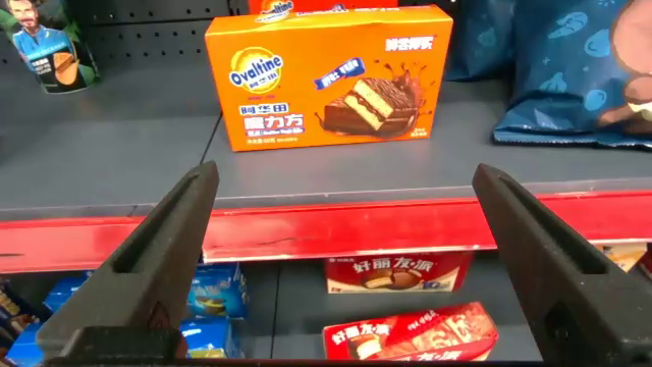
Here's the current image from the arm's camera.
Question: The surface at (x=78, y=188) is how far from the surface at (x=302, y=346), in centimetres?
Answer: around 43.7 cm

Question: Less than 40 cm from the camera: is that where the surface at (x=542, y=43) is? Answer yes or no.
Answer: yes

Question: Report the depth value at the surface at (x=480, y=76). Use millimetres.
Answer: around 390 mm

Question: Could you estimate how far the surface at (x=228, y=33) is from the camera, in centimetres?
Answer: around 23.4 cm

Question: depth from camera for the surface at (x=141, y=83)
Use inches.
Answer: around 17.2 in

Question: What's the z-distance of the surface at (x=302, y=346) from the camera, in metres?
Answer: around 0.567 m

